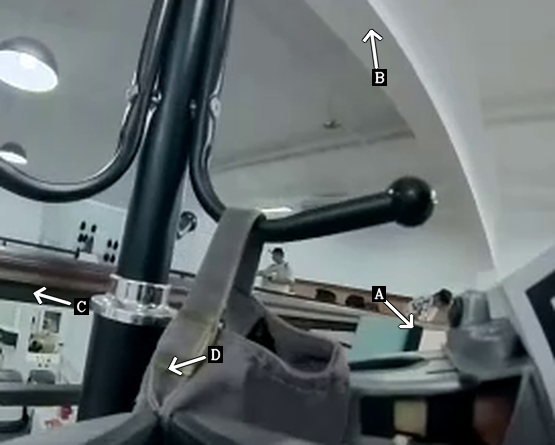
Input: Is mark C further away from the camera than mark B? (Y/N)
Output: N
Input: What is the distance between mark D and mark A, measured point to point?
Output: About 1459 mm
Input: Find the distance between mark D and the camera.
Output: About 103 mm
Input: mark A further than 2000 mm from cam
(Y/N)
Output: N
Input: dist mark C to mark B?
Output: About 1579 mm
